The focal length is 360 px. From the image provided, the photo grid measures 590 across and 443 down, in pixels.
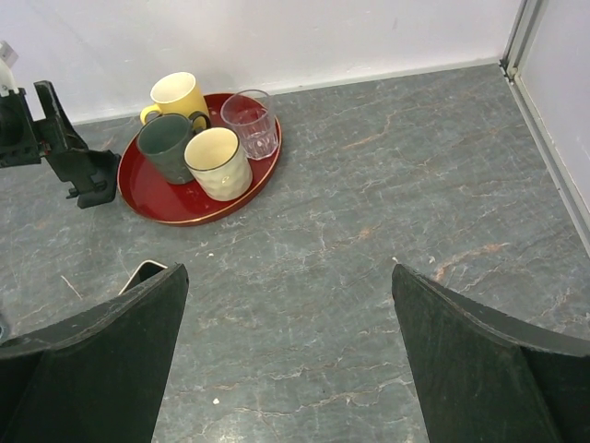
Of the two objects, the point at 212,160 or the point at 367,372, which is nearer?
the point at 367,372

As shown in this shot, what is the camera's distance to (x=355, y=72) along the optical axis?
2.302 feet

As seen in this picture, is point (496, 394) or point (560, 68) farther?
point (560, 68)

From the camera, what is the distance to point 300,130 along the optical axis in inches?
25.47

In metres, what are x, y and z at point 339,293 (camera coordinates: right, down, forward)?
(0.061, 0.093, 0.474)

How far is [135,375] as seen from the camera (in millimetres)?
100

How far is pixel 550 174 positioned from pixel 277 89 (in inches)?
19.51

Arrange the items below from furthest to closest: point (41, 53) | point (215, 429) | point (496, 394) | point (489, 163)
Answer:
1. point (41, 53)
2. point (489, 163)
3. point (215, 429)
4. point (496, 394)

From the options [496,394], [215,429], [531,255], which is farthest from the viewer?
[531,255]

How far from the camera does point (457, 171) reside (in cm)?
53.8

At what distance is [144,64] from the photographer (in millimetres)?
703

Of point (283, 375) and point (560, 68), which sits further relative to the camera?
point (560, 68)

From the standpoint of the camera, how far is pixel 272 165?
1.894ft

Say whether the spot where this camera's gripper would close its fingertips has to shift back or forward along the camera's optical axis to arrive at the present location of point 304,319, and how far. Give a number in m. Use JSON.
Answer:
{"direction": "forward", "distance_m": 0.314}

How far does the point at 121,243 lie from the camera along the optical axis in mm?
588

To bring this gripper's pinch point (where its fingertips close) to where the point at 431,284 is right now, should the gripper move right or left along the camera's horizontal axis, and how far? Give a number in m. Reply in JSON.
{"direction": "right", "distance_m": 0.046}

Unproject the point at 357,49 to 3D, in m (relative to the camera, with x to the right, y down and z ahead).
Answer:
(0.119, -0.322, 0.669)

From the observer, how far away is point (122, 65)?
2.310ft

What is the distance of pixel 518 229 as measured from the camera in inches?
18.62

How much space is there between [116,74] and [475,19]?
0.683 meters

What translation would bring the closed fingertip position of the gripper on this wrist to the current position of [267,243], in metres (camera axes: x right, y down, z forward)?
(-0.036, 0.010, 0.386)

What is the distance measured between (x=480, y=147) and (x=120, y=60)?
674 mm

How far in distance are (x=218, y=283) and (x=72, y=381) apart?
17.74 inches

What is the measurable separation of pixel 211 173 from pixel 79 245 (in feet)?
0.917

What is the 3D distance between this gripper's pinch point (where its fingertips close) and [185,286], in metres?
0.044

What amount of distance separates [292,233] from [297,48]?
0.367 meters

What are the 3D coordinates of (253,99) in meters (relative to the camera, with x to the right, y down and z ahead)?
(-0.066, -0.202, 0.590)
